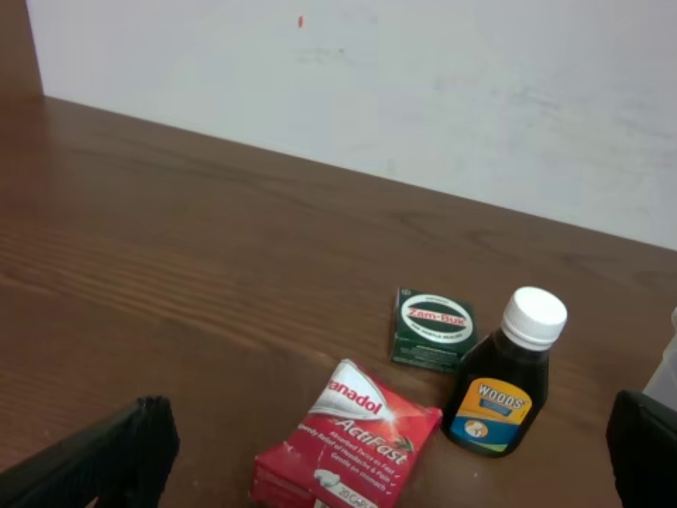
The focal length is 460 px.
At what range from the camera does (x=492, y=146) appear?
56.2cm

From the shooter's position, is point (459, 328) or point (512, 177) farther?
point (512, 177)

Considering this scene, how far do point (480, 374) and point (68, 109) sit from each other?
0.658 m

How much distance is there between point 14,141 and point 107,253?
0.856 feet

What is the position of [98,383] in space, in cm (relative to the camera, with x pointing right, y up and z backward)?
(-14.6, -7.9, -29.3)

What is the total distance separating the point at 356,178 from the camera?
602mm

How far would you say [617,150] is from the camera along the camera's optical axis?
20.72 inches

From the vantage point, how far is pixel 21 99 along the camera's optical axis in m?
0.647

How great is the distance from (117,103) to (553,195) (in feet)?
1.982

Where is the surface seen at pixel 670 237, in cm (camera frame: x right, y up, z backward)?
(43.8, 2.2, -56.2)

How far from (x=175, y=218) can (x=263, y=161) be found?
178 mm

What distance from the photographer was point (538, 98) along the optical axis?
1.709ft

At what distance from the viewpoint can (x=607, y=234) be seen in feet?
1.884

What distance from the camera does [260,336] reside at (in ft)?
1.126

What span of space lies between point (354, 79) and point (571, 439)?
17.91 inches

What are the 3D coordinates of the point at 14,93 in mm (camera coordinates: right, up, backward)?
(-421, 209, -636)

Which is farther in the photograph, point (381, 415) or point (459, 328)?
point (459, 328)

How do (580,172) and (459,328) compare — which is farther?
(580,172)

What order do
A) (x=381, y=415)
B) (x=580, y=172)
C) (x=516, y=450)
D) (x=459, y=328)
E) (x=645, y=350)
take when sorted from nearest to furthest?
1. (x=381, y=415)
2. (x=516, y=450)
3. (x=459, y=328)
4. (x=645, y=350)
5. (x=580, y=172)

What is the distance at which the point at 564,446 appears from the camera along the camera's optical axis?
0.957 ft

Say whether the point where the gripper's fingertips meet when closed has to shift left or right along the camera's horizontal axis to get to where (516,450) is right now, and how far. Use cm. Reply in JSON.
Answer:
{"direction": "right", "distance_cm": 10.7}

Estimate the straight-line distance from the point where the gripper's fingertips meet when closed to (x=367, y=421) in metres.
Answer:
0.161

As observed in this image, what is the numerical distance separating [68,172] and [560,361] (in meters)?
0.520

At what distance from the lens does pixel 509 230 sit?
1.786 ft

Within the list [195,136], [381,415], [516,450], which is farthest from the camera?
[195,136]

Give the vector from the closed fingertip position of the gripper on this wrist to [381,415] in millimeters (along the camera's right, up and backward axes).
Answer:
(16, -55, -156)

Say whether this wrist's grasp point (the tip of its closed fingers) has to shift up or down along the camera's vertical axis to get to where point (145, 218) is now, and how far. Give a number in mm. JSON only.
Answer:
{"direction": "up", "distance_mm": 68}
